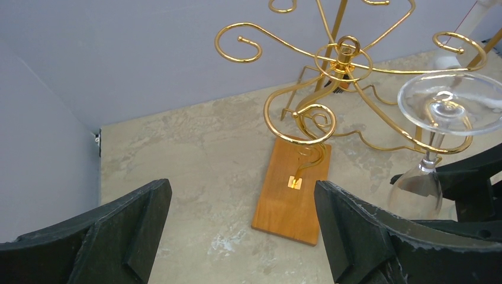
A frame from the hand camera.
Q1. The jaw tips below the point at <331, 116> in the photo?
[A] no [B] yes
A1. B

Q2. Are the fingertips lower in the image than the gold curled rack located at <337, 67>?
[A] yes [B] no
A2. A

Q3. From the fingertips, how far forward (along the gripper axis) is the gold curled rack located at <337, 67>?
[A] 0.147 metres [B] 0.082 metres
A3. A

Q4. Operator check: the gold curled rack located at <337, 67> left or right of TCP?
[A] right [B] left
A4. A

